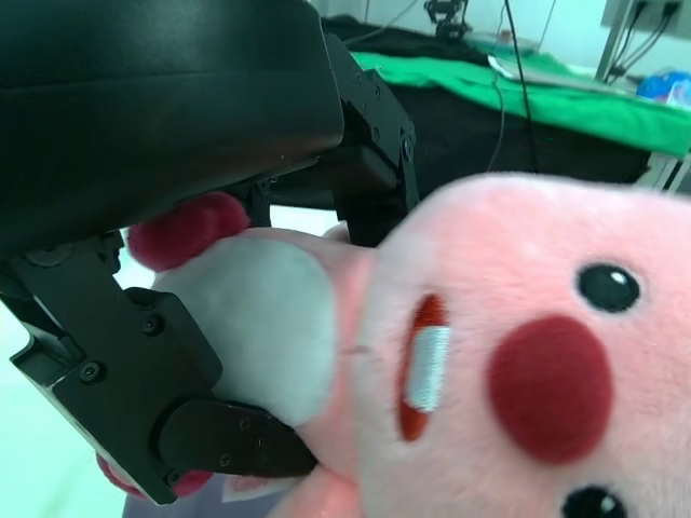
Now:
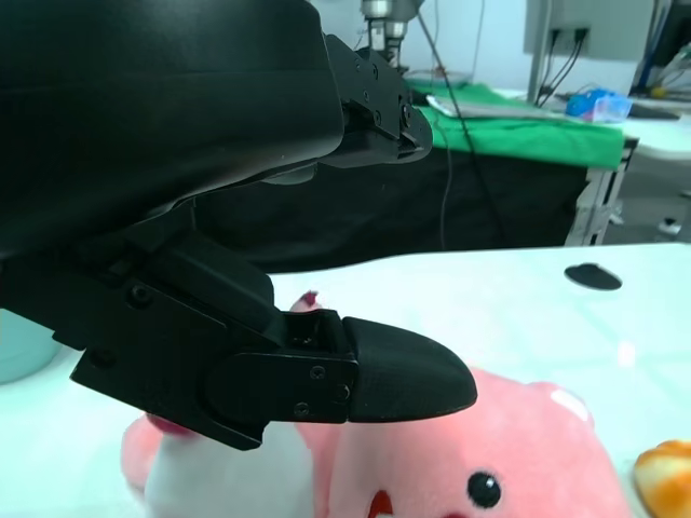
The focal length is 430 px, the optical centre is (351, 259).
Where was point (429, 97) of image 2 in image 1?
[490, 58]
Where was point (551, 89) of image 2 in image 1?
[622, 69]
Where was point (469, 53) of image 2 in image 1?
[541, 18]
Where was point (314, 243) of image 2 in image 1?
hidden
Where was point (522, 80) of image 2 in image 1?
[592, 57]
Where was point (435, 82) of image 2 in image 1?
[499, 46]
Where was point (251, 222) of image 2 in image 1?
hidden
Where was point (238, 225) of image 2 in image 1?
hidden
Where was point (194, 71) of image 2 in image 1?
on the gripper
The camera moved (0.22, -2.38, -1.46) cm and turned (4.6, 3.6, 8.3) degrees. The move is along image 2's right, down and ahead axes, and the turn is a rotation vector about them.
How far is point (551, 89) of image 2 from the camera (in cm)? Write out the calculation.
In image 1: (622, 69)
Lens distortion: small
Corrected for the turn = (622, 69) rotated by (-4.6, -3.6, -8.3) degrees = (552, 82)
Parallax in y = 82 - 89 = -7 px, too small to triangulate
Depth by eye: about 134.5 cm
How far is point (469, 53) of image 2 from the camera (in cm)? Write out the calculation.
In image 1: (541, 18)
Lens distortion: small
Corrected for the turn = (541, 18) rotated by (-4.6, -3.6, -8.3) degrees = (471, 45)
Parallax in y = 45 - 53 = -8 px, too small to triangulate
Depth by eye: about 190.3 cm
